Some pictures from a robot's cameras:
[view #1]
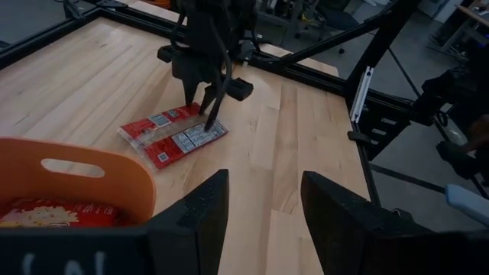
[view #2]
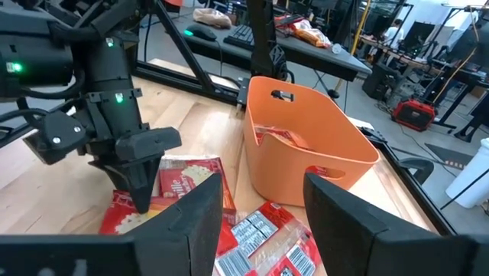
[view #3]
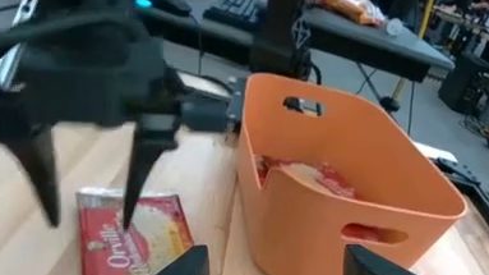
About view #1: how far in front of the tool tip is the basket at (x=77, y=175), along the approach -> Close to 13.5 cm.
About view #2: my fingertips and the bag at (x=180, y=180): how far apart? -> About 28.5 cm.
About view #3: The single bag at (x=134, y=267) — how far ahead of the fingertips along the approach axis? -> About 21.8 cm.
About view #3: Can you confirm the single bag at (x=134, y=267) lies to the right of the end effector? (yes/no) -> No
